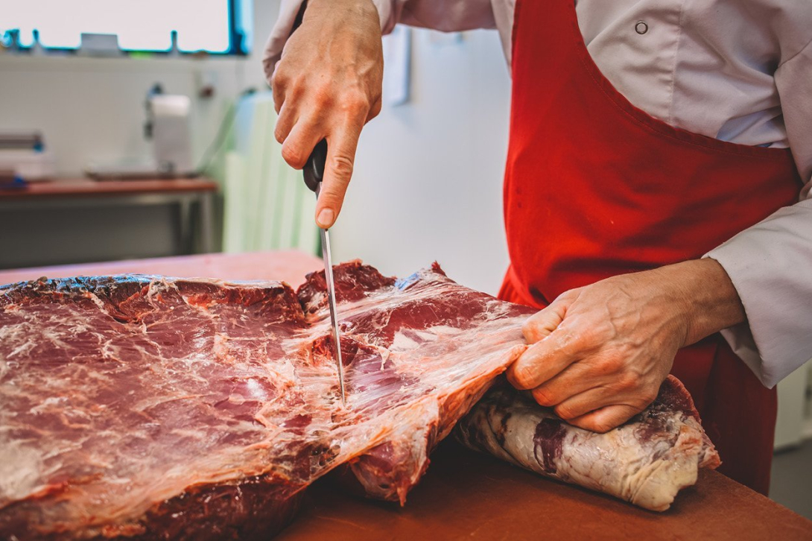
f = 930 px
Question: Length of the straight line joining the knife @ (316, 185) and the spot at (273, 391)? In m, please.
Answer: 0.18m.

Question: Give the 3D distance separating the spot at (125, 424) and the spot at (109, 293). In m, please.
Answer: 0.17m.

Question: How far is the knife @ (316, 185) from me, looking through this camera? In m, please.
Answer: 0.76m.

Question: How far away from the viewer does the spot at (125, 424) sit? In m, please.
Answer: 0.62m.

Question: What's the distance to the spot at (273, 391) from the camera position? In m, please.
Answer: 0.68m.

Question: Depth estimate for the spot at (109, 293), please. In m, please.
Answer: 0.75m.

